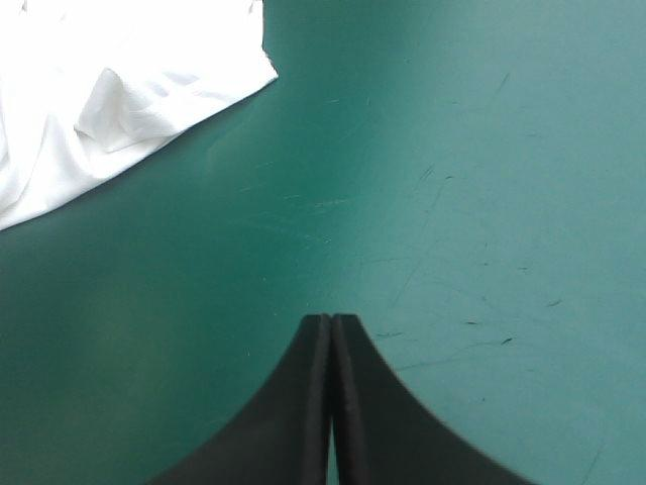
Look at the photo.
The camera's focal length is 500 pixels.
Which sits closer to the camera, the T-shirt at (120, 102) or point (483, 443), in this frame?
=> point (483, 443)
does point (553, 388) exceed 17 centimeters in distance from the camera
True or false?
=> True.
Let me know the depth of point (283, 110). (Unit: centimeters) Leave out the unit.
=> 34.4
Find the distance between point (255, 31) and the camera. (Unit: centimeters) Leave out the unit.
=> 37.6
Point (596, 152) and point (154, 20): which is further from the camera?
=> point (154, 20)
